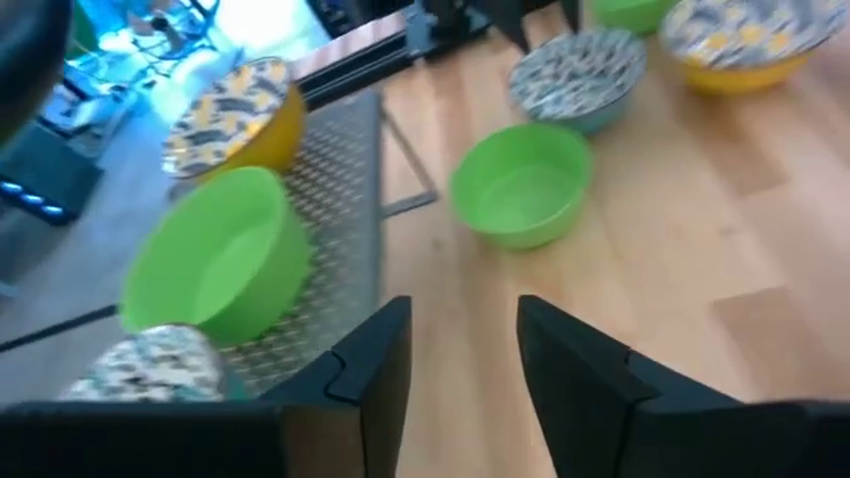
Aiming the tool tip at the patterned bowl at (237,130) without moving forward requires 0.161 m to the left and 0.024 m up.
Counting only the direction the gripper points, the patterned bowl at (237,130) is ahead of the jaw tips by 0.249 m.
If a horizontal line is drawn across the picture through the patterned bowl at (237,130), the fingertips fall below it.
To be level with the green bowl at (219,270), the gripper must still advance 0.180 m.
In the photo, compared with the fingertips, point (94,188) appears higher.
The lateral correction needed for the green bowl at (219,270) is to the left.
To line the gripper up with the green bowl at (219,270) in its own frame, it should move 0.157 m to the left and 0.065 m down.
